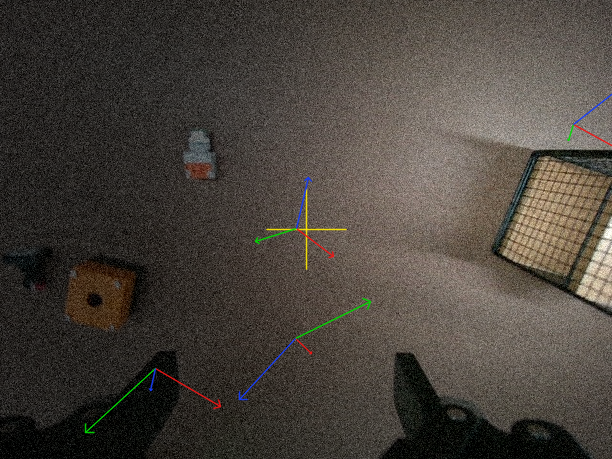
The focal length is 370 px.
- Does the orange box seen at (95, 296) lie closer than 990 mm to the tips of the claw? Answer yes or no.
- yes
